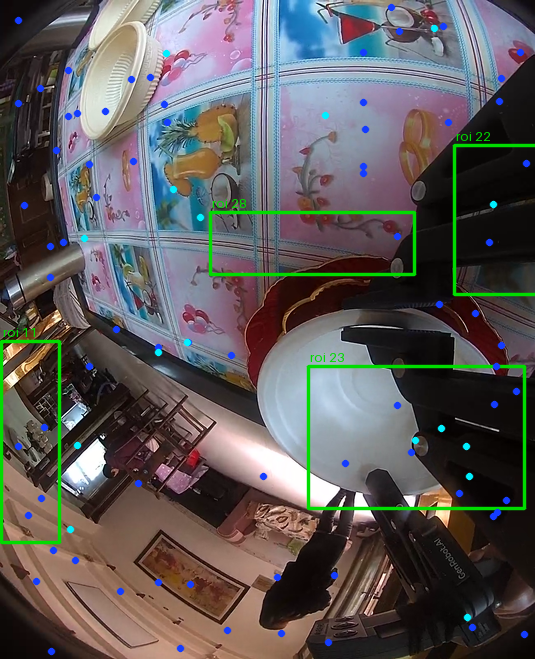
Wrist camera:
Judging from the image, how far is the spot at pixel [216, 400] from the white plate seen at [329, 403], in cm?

24.4 centimetres

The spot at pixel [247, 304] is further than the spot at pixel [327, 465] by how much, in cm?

6.9 centimetres

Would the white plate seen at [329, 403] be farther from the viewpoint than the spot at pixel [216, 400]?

no

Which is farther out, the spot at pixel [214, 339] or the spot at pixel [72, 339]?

the spot at pixel [72, 339]

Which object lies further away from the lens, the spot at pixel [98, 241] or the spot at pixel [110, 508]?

the spot at pixel [110, 508]

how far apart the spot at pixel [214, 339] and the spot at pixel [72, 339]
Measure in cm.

156.0 centimetres

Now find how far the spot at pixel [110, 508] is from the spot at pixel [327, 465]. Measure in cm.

552.1 centimetres

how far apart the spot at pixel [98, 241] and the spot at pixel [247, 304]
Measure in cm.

30.7 centimetres

